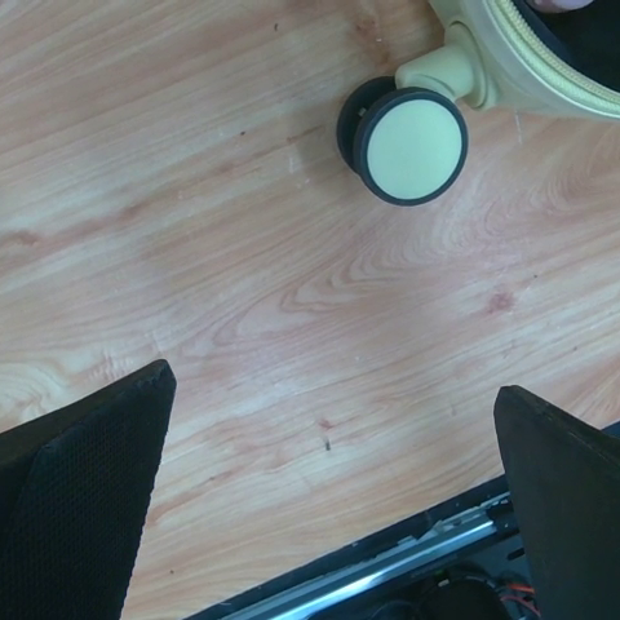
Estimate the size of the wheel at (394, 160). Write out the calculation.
Real size ≈ 5.1 cm
Endpoints: (382, 199), (418, 88)
Size in pixels = √((418 − 382)² + (199 − 88)²) = 117 px
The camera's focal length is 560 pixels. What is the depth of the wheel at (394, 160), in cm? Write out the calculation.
Distance from the camera = focal length × real size / size in pixels = 560 × 5.1 / 117 = 24.4 cm
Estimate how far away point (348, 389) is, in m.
0.34
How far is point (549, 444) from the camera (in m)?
0.12
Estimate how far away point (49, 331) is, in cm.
30.5
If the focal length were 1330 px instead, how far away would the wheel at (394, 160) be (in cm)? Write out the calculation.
Distance from the camera = focal length × real size / size in pixels = 1330 × 5.1 / 117 = 58.0 cm
